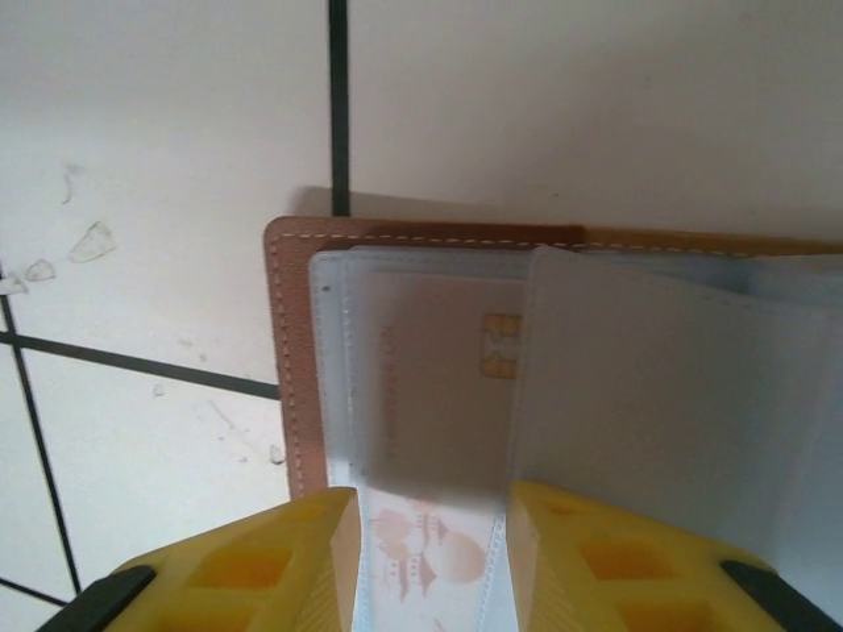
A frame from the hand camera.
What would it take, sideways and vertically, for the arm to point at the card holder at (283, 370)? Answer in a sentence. The sideways and vertical offset from the gripper's axis to the card holder at (283, 370) is 3.0 centimeters left and 1.6 centimeters up.
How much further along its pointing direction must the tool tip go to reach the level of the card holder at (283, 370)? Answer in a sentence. Along the tool axis, the card holder at (283, 370) sits beyond the tool tip by 2.3 centimeters.
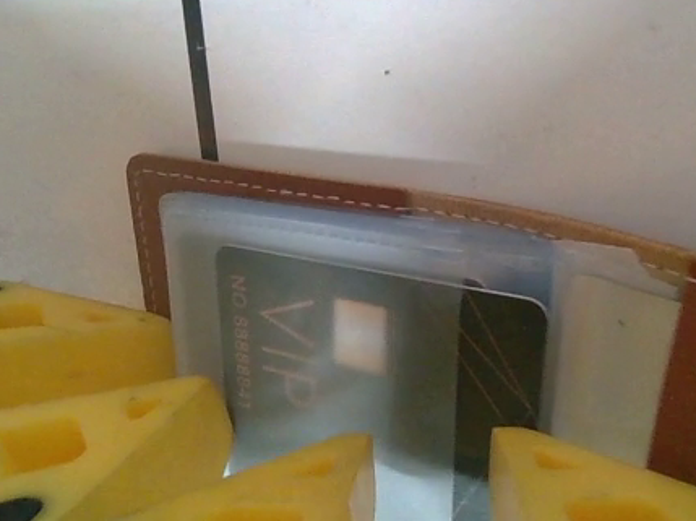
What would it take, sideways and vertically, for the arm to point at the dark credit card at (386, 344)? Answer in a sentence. The sideways and vertical offset from the gripper's axis to the dark credit card at (386, 344) is 0.7 centimeters left and 1.2 centimeters up.
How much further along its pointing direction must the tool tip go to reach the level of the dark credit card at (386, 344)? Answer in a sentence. Along the tool axis, the dark credit card at (386, 344) sits beyond the tool tip by 1.3 centimeters.
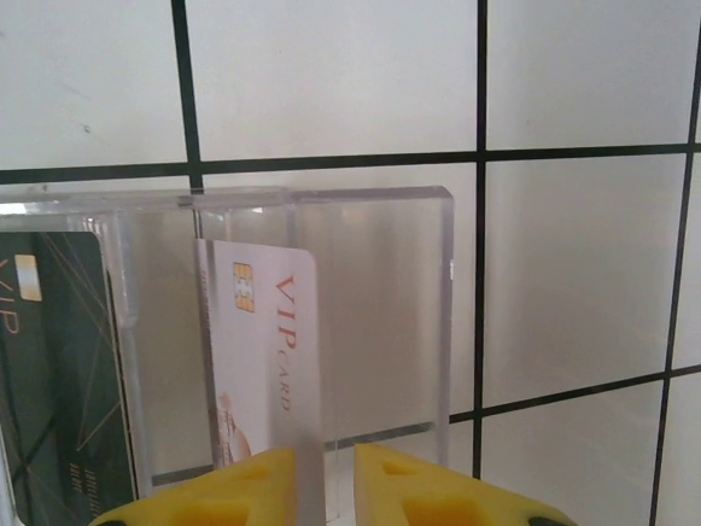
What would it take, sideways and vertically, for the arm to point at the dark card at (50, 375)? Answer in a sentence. The sideways and vertical offset from the gripper's axis to the dark card at (50, 375) is 6.7 centimeters left and 0.3 centimeters up.
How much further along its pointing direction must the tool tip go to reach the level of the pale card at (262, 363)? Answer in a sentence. Along the tool axis, the pale card at (262, 363) sits beyond the tool tip by 1.8 centimeters.
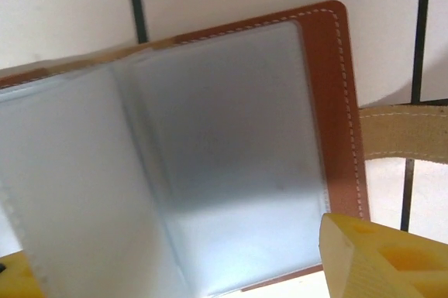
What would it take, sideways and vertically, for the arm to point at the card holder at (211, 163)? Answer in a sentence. The sideways and vertical offset from the gripper's axis to the card holder at (211, 163) is 0.7 centimeters left and 1.5 centimeters up.
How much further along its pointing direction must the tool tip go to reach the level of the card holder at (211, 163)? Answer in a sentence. Along the tool axis, the card holder at (211, 163) sits beyond the tool tip by 1.5 centimeters.
